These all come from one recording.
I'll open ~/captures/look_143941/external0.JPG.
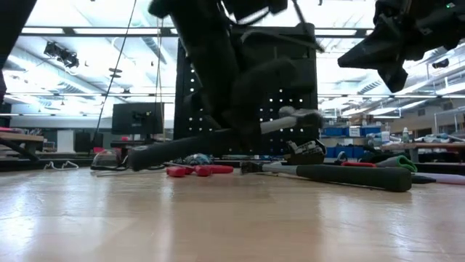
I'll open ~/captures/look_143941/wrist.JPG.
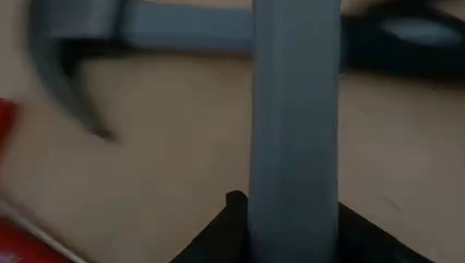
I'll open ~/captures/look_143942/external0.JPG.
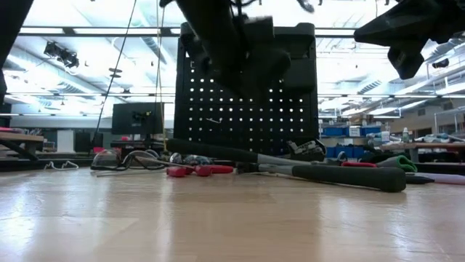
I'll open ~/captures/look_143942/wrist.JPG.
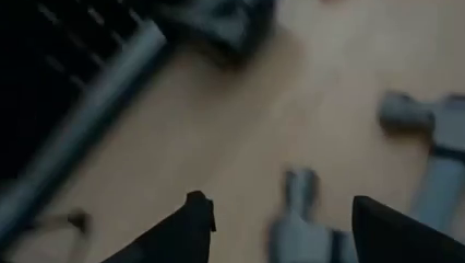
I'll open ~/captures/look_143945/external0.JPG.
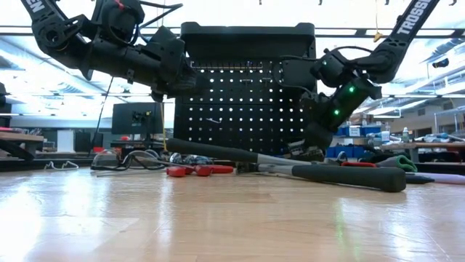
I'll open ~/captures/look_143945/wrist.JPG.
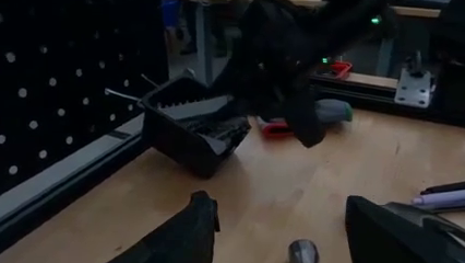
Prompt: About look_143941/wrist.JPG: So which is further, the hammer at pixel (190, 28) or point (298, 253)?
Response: I think the hammer at pixel (190, 28).

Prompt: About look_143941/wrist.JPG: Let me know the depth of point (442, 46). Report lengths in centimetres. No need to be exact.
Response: Approximately 15 cm.

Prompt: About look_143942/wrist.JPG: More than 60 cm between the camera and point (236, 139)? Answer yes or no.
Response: No

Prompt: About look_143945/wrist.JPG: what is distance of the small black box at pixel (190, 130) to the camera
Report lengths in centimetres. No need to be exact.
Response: Depth: 39 cm.

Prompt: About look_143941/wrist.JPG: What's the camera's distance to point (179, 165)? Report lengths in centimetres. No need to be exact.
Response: About 16 cm from the camera.

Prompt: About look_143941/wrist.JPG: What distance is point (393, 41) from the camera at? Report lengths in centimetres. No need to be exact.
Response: 15 cm or so.

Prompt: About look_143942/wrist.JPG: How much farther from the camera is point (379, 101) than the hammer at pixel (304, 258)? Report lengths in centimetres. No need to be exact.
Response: Close to 6 cm.

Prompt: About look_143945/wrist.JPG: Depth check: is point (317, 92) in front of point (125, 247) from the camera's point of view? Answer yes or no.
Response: No

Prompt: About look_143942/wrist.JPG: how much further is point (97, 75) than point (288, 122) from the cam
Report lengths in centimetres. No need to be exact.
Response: Something like 10 cm.

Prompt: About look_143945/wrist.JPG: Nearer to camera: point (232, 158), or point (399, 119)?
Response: Point (232, 158), it seems.

